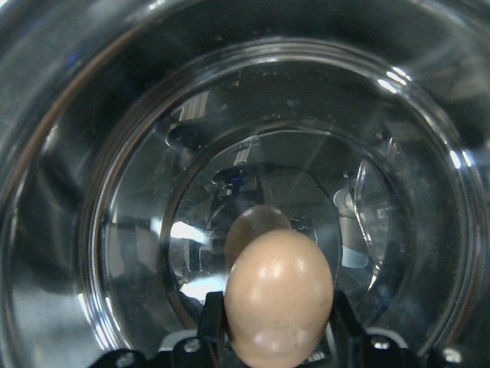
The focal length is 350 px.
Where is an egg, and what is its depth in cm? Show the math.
Pixel: (279, 287)
Opposite edges: (224, 298), (332, 298)
Size in the image = 332 - 224 = 108 px
True size ≈ 4.1 cm
Distance = focal length × true size / size in the image = 350 × 4.1 / 108 = 13.3 cm
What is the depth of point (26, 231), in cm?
11.9
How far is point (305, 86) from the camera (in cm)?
16.3
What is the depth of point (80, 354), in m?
0.146
